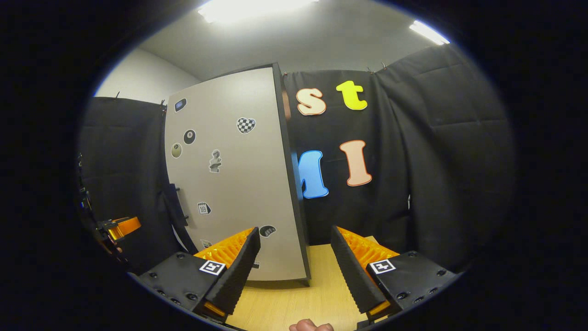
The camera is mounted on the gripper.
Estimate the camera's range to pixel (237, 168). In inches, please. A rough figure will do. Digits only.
12
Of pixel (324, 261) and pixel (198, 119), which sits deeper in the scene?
pixel (324, 261)
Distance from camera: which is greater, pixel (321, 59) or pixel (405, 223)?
pixel (321, 59)
